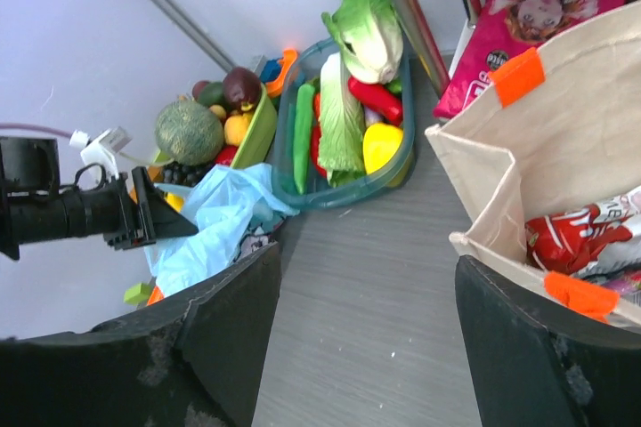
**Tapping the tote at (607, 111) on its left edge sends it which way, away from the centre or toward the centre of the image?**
away from the centre

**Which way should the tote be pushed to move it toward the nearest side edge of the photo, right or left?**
right

